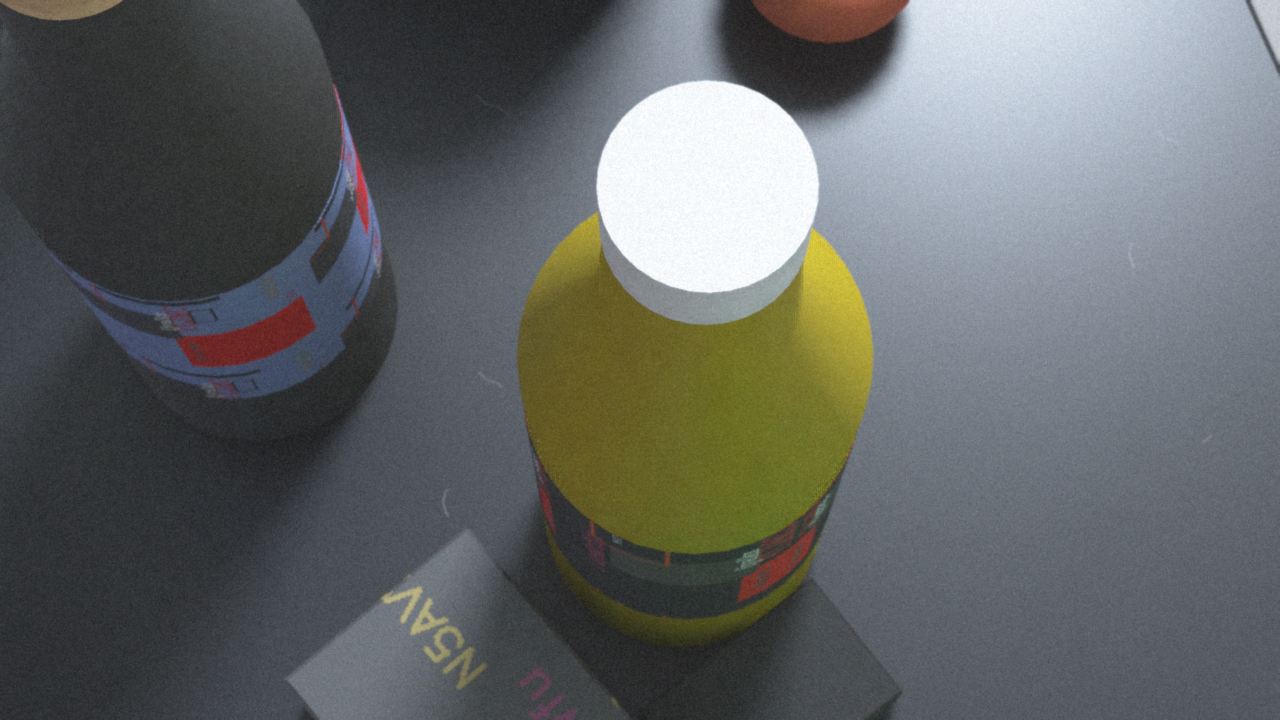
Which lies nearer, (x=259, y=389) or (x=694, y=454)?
(x=694, y=454)

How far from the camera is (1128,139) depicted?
61.7cm

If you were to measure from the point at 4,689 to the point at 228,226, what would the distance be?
16.9 cm

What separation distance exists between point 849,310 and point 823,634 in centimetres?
13.7

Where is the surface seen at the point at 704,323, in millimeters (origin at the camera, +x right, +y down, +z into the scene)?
(9, -5, 385)

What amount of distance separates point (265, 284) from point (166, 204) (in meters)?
0.045

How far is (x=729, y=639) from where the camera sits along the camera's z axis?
0.589m

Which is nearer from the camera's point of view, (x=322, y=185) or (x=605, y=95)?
(x=322, y=185)

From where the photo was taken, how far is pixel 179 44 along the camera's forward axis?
1.389ft

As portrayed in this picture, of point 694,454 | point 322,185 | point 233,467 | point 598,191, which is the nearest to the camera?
point 598,191

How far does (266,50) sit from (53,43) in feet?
0.171

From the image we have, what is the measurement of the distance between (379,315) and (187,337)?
0.073m

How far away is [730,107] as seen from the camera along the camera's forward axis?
14.77 inches

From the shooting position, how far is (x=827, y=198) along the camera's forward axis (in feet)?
2.013

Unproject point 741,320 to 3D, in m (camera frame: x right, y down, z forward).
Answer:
(0.014, -0.006, 0.389)

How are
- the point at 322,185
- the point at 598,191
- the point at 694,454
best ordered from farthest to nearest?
the point at 322,185, the point at 694,454, the point at 598,191

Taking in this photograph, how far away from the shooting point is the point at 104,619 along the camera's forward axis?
591 millimetres

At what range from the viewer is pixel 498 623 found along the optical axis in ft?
1.811

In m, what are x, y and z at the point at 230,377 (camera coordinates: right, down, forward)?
(-0.081, 0.003, 0.544)

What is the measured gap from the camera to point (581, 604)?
591 mm

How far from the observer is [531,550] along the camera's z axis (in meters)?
0.594
